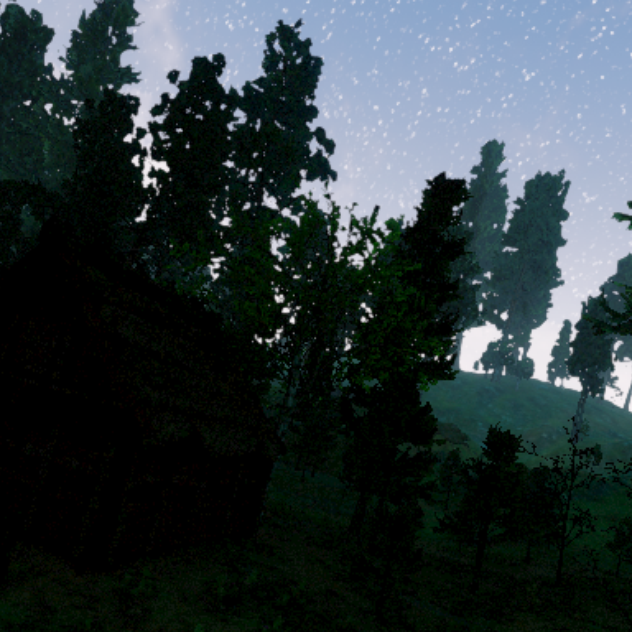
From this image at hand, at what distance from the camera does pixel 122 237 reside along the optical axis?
66222 millimetres

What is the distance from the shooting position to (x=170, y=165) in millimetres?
62867

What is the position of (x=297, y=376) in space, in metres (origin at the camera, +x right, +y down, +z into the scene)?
(-0.85, 2.74, 22.90)

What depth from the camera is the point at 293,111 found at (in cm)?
7409

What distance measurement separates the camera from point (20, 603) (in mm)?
8761

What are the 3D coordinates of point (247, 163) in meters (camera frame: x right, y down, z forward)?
(-8.41, -18.17, 67.49)

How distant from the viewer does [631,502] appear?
5203cm

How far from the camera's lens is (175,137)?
5967cm

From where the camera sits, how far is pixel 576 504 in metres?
50.3

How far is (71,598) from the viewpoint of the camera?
373 inches

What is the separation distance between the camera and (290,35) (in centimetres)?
7594
